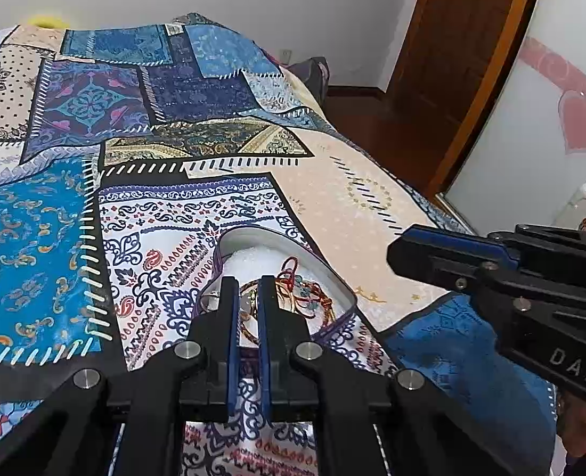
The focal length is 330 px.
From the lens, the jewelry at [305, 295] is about 21.4 centimeters away.
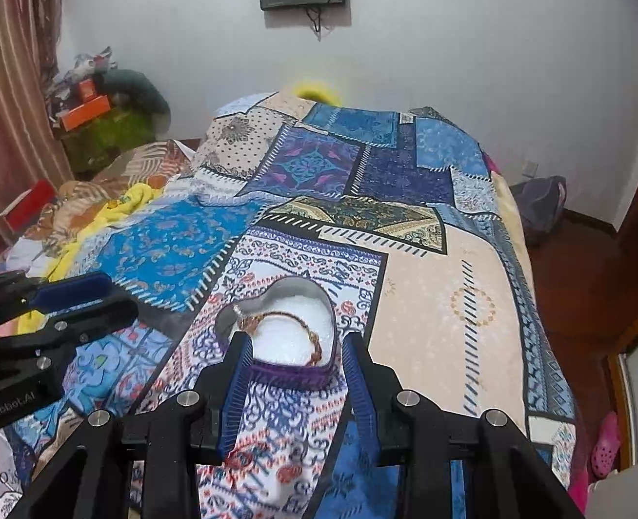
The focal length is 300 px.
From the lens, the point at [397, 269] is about 33.2 centimeters away.
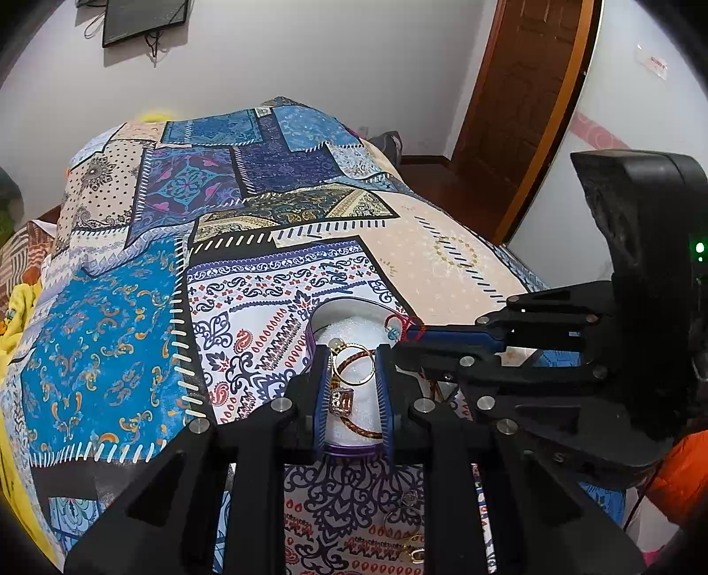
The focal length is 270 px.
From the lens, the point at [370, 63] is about 117.9 centimeters away.
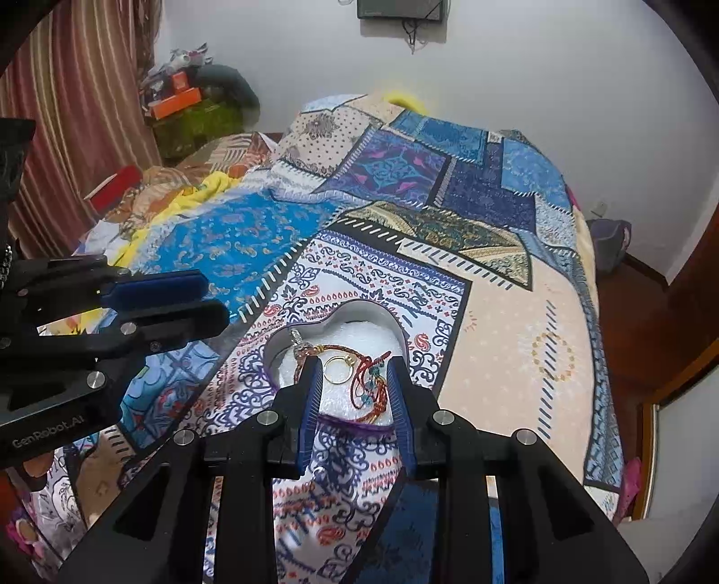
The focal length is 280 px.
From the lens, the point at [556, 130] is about 89.3 centimeters away.
